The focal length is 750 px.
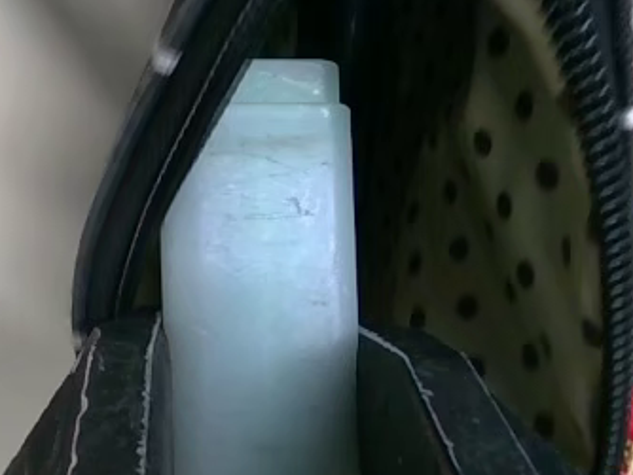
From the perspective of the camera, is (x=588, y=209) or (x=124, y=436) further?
(x=588, y=209)

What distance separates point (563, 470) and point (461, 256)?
5.2 cm

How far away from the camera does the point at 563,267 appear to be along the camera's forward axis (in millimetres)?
100

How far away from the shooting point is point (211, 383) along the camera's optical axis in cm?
8.6

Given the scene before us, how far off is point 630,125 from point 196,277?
0.170 feet

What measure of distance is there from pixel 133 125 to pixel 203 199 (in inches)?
0.51

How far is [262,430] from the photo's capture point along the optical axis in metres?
0.09

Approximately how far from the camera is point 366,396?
87 millimetres

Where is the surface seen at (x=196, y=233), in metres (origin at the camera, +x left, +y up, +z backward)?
(0.014, 0.000, -0.088)

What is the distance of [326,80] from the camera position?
9.7cm

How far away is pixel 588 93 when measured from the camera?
8.8cm

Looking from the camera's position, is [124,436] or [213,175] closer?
[124,436]

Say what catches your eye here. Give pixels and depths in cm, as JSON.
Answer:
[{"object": "pale blue-green highlighter", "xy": [254, 275], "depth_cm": 8.8}]

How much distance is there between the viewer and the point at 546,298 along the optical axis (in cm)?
10.4

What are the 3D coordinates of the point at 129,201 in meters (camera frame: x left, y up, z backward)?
(0.021, 0.004, -0.083)

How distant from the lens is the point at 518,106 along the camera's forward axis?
9.9 centimetres

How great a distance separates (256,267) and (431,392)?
2.5 centimetres
